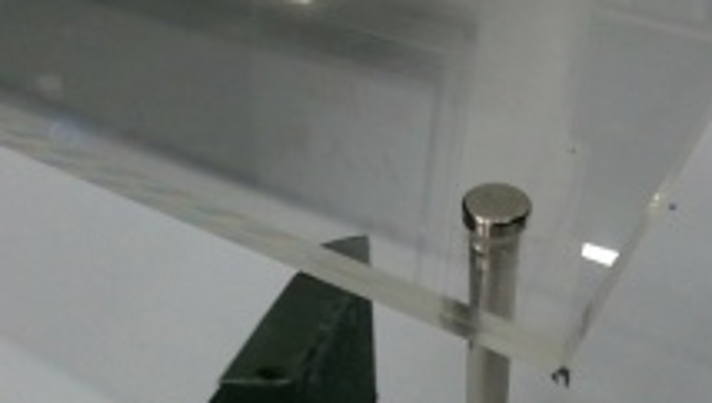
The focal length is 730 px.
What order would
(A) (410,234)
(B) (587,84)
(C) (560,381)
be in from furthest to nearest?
(B) (587,84) → (A) (410,234) → (C) (560,381)

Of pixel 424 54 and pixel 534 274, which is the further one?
pixel 424 54

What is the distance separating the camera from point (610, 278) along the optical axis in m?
0.14

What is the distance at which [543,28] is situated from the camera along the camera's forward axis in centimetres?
20.6

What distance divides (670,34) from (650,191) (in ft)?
0.19

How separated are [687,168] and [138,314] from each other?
130 millimetres

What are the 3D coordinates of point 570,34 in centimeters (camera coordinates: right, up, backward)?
(6.1, 4.7, -20.1)

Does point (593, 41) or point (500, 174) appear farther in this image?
point (593, 41)

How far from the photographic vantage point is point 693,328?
0.442ft

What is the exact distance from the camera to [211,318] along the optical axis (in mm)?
164

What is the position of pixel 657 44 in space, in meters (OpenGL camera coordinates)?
(0.083, 0.043, -0.191)

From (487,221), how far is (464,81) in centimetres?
13.0

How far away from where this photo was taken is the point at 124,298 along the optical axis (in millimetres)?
174

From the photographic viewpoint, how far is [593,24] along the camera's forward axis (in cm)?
20.2

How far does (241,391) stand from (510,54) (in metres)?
0.15

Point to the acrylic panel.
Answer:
(337, 74)

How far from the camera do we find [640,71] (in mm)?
186

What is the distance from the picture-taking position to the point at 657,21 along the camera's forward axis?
0.648 ft
